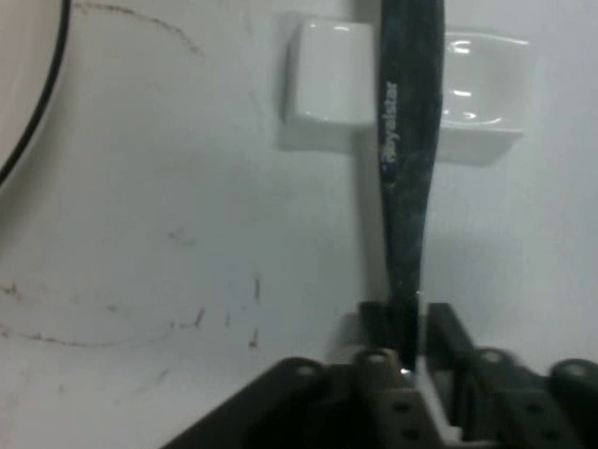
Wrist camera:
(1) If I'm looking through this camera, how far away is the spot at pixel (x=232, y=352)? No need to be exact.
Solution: ~0.21 metres
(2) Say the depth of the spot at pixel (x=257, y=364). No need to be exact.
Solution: ~0.21 metres
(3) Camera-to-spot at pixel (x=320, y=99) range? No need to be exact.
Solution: ~0.19 metres
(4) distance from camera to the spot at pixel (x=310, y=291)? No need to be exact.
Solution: ~0.21 metres
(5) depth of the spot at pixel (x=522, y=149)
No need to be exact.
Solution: ~0.21 metres
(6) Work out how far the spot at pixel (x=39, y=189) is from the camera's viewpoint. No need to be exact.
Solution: ~0.21 metres
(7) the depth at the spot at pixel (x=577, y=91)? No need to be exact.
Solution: ~0.21 metres
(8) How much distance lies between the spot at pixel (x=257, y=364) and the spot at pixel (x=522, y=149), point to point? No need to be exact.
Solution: ~0.11 metres
